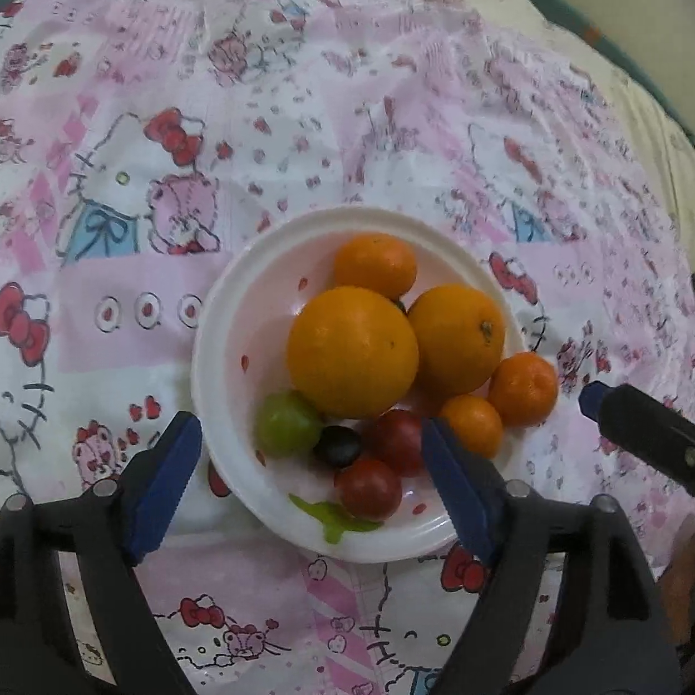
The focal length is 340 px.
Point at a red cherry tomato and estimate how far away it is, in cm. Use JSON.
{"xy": [368, 487], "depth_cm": 14.5}
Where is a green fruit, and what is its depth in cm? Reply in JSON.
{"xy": [287, 424], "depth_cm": 15.0}
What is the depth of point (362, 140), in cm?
21.5
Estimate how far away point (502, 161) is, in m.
0.263
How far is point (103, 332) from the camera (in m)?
0.151
